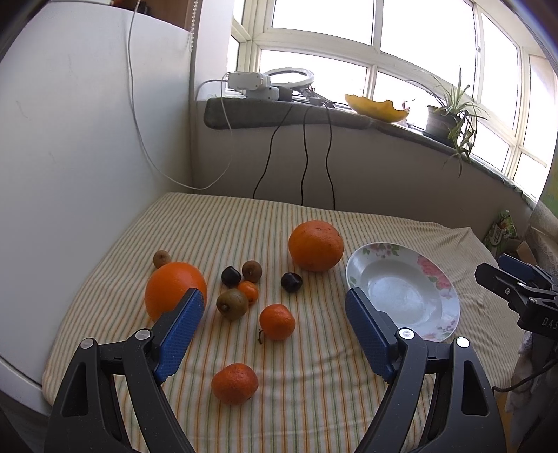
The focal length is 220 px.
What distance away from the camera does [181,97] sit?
0.41 metres

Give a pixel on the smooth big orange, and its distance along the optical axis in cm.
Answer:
[172,289], 17.2 cm

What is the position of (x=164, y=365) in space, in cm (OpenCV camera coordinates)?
(-4.2, 5.1, 5.8)

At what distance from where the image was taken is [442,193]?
1.774ft

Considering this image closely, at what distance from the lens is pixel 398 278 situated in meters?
0.28

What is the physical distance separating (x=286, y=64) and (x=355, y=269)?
1.23m

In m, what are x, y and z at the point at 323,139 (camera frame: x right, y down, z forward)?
(0.108, -0.211, 0.485)

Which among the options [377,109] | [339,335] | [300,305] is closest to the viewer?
[339,335]

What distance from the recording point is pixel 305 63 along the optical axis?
38.33 inches

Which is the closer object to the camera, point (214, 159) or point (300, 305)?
point (300, 305)

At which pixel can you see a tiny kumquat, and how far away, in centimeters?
(249,290), 22.9 centimeters

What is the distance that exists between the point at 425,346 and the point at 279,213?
34.7 cm

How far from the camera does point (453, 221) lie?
594mm

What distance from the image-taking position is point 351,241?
13.74 inches

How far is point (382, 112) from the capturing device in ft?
1.47

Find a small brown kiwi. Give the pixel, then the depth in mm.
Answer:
[161, 258], 246 mm

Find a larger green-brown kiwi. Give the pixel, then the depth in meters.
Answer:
(232,303), 0.198 meters

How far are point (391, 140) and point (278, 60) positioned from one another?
0.93 meters

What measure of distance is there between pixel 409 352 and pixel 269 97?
21.93 inches

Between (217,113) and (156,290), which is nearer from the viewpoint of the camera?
(156,290)

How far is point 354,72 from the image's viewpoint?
3.196 ft
